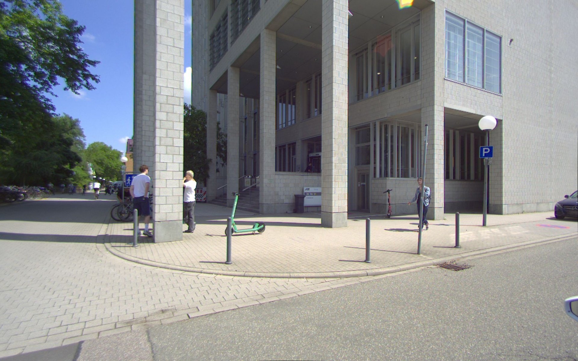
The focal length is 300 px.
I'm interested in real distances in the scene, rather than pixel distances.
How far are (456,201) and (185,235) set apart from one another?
1620 cm

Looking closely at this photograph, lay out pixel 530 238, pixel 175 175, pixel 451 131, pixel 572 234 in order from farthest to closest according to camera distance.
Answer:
pixel 451 131 → pixel 572 234 → pixel 530 238 → pixel 175 175

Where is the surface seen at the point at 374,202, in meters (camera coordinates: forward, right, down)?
(15.51, 4.35, 1.01)

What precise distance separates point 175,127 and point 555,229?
12568mm

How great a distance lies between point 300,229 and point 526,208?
15.1 metres

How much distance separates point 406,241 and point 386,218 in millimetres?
4902

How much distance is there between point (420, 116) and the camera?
13.1m

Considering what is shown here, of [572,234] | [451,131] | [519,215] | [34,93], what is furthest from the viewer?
[34,93]

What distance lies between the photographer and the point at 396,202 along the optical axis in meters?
15.3

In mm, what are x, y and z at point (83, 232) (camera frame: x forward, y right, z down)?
(8599, -6032, 1395)

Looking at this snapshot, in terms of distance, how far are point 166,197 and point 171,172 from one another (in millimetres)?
603

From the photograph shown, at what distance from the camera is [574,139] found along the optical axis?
66.9 feet

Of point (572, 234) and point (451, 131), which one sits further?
point (451, 131)

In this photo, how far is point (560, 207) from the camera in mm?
13459

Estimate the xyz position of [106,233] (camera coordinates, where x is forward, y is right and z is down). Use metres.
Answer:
(8.56, -5.33, 1.41)

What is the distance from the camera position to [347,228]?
962 centimetres

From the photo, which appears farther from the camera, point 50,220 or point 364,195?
point 364,195

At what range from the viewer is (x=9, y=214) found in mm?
12450

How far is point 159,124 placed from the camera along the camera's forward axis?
7229 millimetres

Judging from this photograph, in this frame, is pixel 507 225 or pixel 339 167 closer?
pixel 339 167

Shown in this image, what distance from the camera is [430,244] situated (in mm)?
7461

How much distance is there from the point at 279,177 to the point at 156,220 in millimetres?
8489

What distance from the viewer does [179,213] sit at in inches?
296
